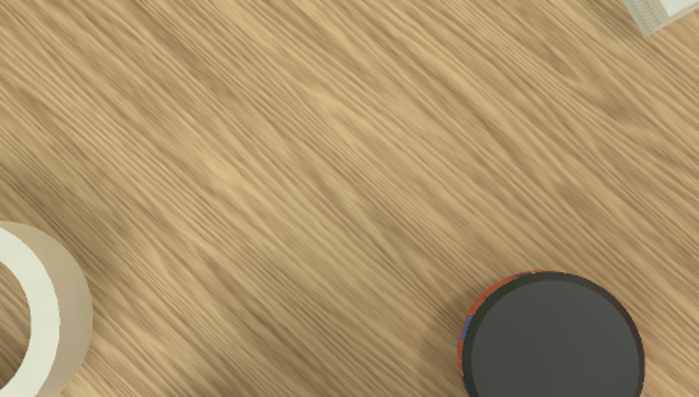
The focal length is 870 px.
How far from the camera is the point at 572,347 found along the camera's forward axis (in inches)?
16.28

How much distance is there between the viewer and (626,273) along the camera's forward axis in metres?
0.449

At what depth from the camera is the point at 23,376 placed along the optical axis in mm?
409

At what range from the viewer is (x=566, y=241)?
45.1cm

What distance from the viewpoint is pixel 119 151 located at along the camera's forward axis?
0.462 metres

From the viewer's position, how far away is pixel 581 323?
414 millimetres

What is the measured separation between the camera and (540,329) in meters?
0.415

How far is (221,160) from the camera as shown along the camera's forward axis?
1.510 feet
